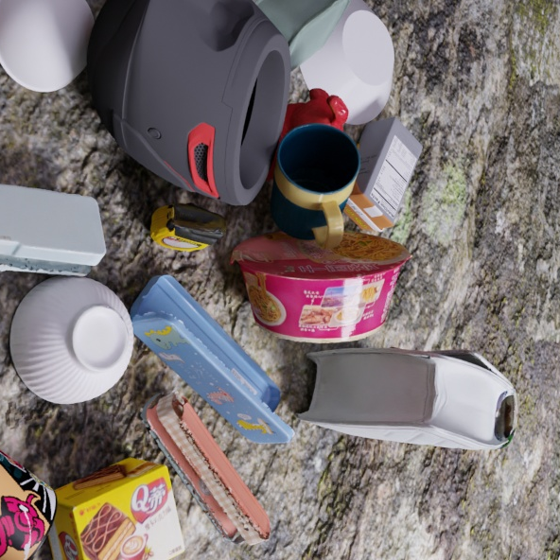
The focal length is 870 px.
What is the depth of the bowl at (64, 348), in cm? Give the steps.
Endpoints: (71, 277), (71, 404)
True size ≈ 11.4 cm
Size in pixels = 404 − 277 = 127 px
Distance from the camera = focal length × true size ÷ size in pixels = 870 × 11.4 ÷ 127 = 78.1 cm
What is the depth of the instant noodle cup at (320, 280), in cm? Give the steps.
Endpoints: (231, 258), (410, 255)
True size ≈ 18.7 cm
Size in pixels = √((410 − 231)² + (258 − 255)²) = 179 px
Distance from the camera = focal length × true size ÷ size in pixels = 870 × 18.7 ÷ 179 = 90.9 cm
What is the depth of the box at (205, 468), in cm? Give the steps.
Endpoints: (155, 398), (257, 544)
True size ≈ 17.8 cm
Size in pixels = √((257 − 155)² + (544 − 398)²) = 178 px
Distance from the camera = focal length × true size ÷ size in pixels = 870 × 17.8 ÷ 178 = 87.0 cm
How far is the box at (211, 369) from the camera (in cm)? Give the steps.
Endpoints: (141, 292), (290, 441)
True size ≈ 21.2 cm
Size in pixels = √((290 − 141)² + (441 − 292)²) = 211 px
Distance from the camera = focal length × true size ÷ size in pixels = 870 × 21.2 ÷ 211 = 87.4 cm
